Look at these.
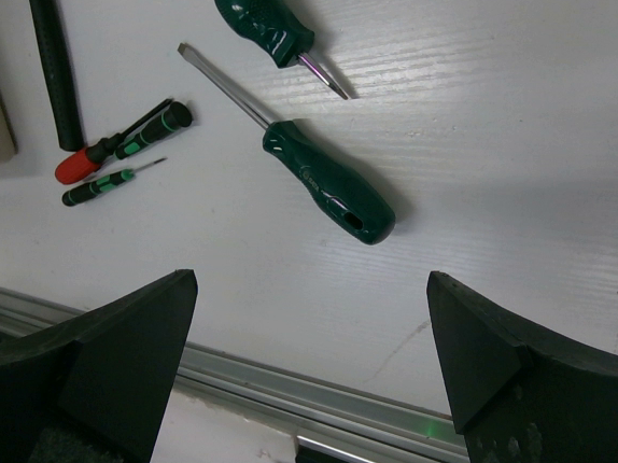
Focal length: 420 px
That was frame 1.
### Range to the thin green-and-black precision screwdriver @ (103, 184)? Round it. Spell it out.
Thirty-nine centimetres.

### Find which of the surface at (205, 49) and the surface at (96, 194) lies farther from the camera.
The surface at (96, 194).

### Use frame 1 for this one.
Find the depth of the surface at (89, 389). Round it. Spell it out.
Nine centimetres.

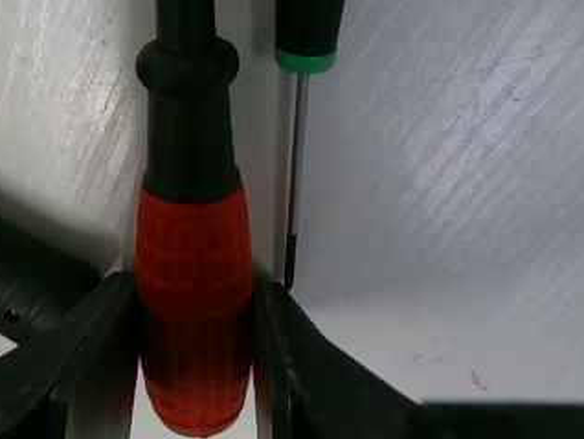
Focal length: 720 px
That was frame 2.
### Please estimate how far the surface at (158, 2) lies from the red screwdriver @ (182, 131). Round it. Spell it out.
Two centimetres.

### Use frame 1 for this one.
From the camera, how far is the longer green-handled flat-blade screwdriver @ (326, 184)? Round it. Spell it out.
Twenty-four centimetres.

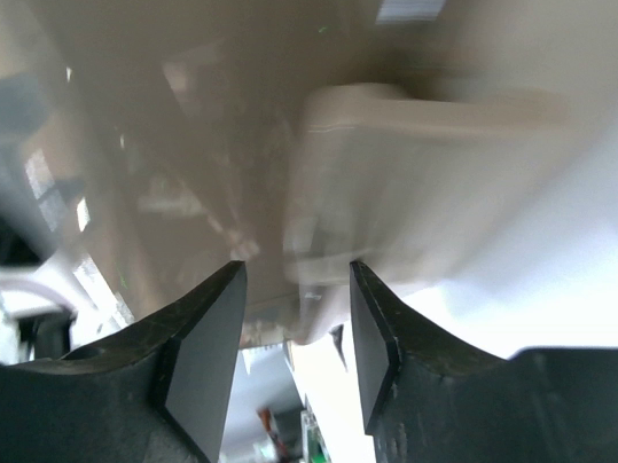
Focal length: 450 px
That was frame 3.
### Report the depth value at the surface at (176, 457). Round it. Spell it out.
Eight centimetres.

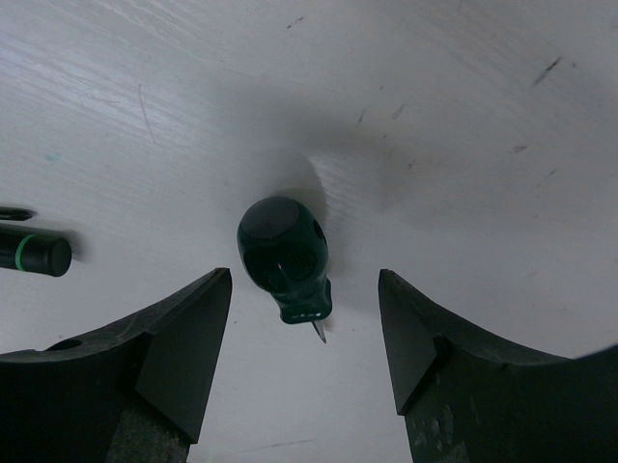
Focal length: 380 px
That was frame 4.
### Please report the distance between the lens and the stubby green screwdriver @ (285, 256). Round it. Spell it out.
Fourteen centimetres.

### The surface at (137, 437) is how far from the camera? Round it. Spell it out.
Eight centimetres.

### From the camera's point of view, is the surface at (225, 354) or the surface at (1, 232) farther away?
The surface at (225, 354).

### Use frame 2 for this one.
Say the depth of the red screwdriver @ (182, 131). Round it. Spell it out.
Eleven centimetres.

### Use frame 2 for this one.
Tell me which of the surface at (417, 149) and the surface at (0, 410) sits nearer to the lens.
The surface at (0, 410).

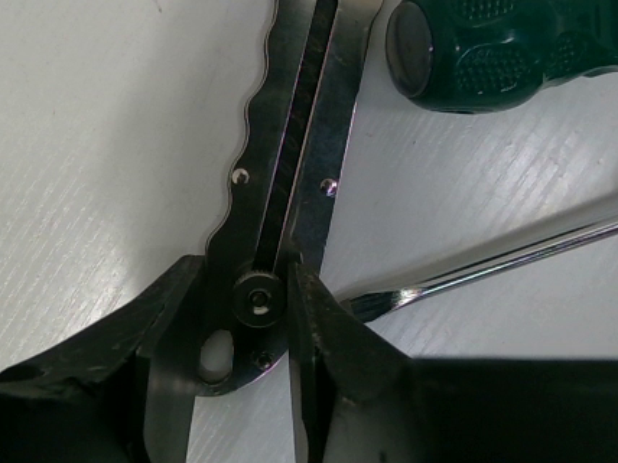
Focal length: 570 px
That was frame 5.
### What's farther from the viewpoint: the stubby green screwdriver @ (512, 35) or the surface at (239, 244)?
The surface at (239, 244).

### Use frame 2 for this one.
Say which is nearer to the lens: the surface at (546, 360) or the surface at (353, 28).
The surface at (353, 28).

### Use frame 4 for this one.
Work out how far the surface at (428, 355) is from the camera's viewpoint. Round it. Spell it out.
Eight centimetres.

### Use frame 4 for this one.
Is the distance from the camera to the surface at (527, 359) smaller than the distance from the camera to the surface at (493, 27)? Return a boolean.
True

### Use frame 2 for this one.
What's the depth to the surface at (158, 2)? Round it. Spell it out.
Ten centimetres.

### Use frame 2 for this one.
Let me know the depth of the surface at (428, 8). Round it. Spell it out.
Twelve centimetres.

